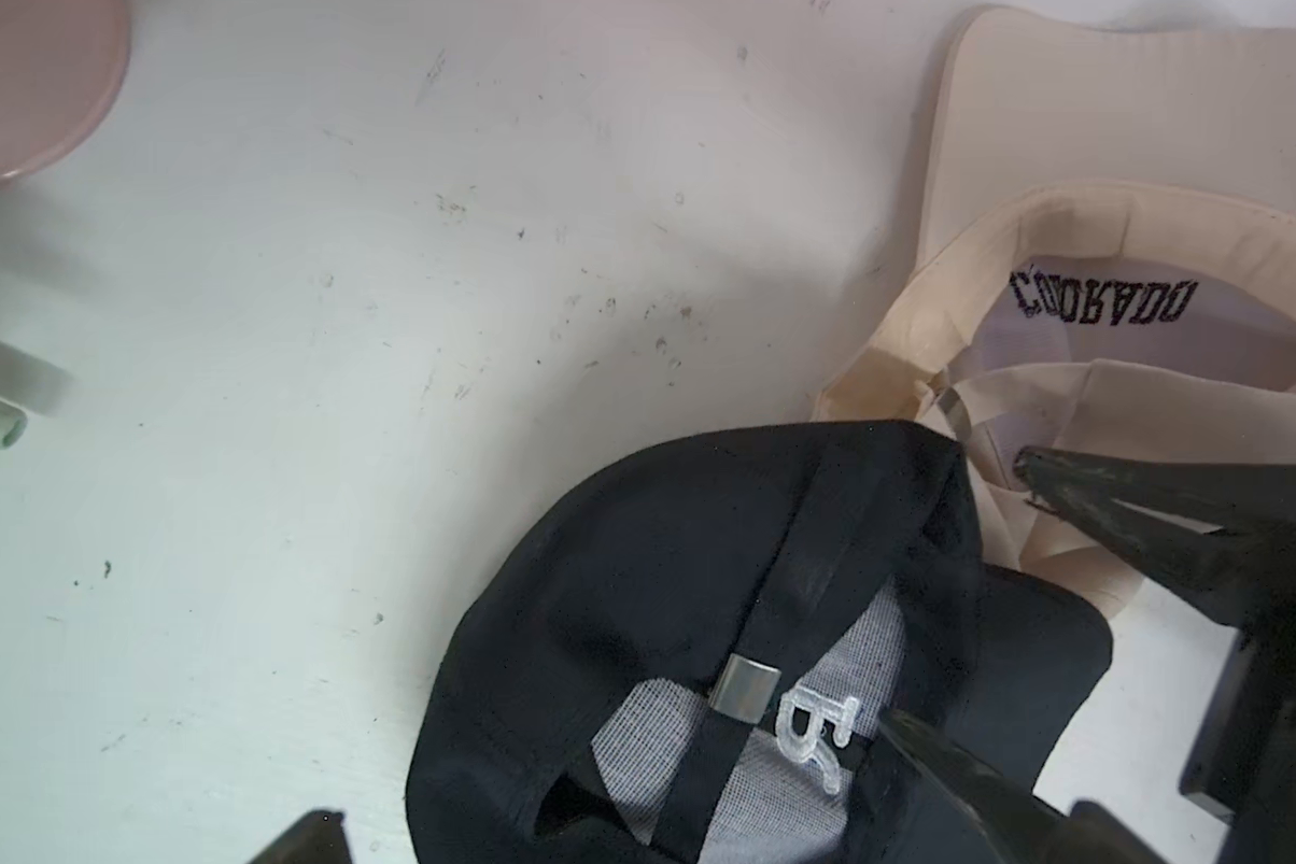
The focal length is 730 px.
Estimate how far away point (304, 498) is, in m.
0.224
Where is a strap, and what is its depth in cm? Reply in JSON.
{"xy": [802, 568], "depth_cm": 19.9}
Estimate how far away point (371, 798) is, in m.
0.232
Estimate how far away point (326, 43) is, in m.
0.225
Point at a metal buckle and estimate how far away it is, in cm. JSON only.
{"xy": [743, 692], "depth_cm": 21.2}
